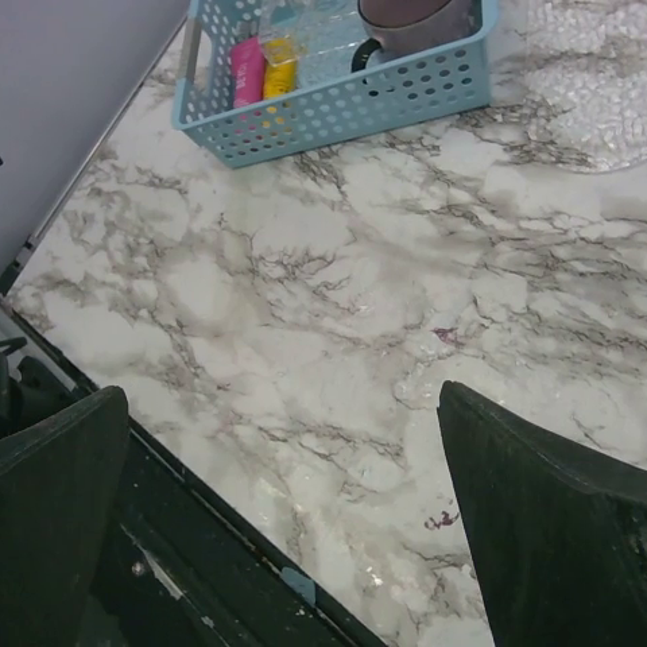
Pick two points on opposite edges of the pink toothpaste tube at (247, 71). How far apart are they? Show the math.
Physical size ≈ 3.4 cm
Endpoints: (232, 73), (265, 70)
Apparent size = √((265 − 232)² + (73 − 70)²) = 33 px
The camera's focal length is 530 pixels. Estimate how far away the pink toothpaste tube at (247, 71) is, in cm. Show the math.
Depth = focal length × physical size ÷ apparent size = 530 × 3.4 ÷ 33 = 54.6 cm
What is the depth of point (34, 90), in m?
0.657
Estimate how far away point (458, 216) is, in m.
0.434
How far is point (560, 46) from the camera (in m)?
0.444
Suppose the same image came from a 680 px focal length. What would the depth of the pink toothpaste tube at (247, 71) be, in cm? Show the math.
Depth = focal length × physical size ÷ apparent size = 680 × 3.4 ÷ 33 = 70.1 cm
